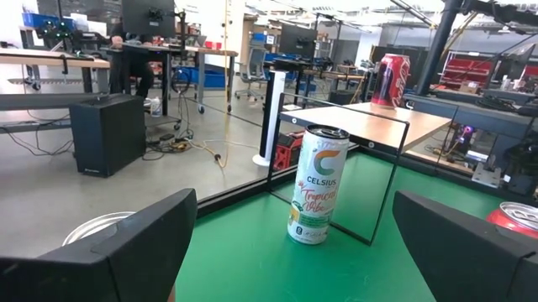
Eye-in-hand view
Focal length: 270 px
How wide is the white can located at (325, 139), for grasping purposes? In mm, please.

51

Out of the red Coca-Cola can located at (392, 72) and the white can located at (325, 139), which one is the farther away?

red Coca-Cola can

